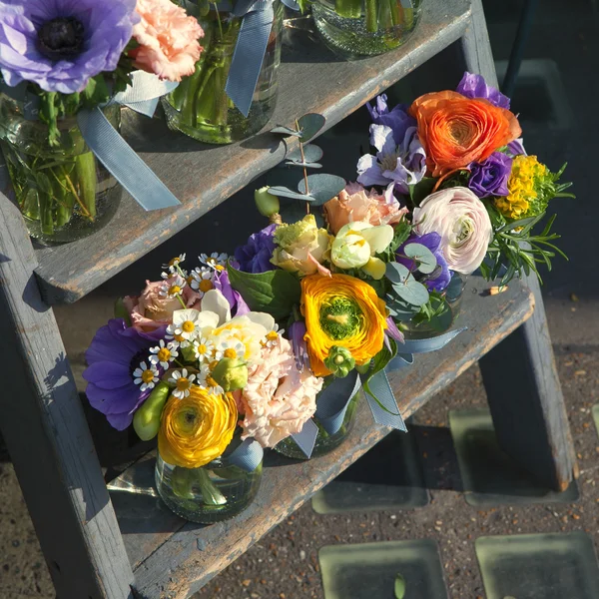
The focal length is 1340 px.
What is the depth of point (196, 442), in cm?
80.4
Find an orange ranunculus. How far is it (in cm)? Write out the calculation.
Location: (460, 130)
Endpoints: (418, 129), (521, 131)
Size in the image = sqrt((521 - 418)^2 + (131 - 129)^2) = 103 px
True size: about 6.9 cm
Depth = focal length * true size / size in the image = 1340 * 6.9 / 103 = 89.8 cm
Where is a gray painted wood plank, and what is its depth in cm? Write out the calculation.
Location: (290, 480)
Endpoints: (134, 570), (532, 300)
Size in the image = sqrt((532 - 134)^2 + (570 - 300)^2) = 481 px
True size: about 33.8 cm
Depth = focal length * true size / size in the image = 1340 * 33.8 / 481 = 94.2 cm
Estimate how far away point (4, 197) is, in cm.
73.6
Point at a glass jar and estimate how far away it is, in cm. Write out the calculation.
Location: (207, 489)
Endpoints: (156, 487), (257, 491)
Size in the image = sqrt((257 - 156)^2 + (491 - 487)^2) = 101 px
True size: about 6.9 cm
Depth = focal length * true size / size in the image = 1340 * 6.9 / 101 = 91.5 cm
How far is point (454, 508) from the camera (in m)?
1.185
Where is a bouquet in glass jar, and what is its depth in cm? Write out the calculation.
Location: (201, 385)
Endpoints: (165, 266), (245, 505)
Size in the image = sqrt((245 - 165)^2 + (505 - 266)^2) = 252 px
True size: about 15.4 cm
Depth = focal length * true size / size in the image = 1340 * 15.4 / 252 = 81.9 cm
